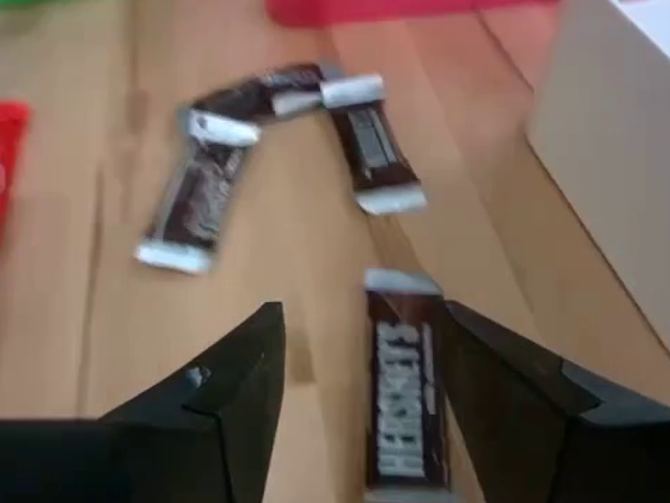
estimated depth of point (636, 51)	145 millimeters
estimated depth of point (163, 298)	184 millimeters
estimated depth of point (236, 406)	63 millimeters
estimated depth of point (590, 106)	174 millimeters
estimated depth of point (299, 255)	194 millimeters
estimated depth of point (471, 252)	195 millimeters
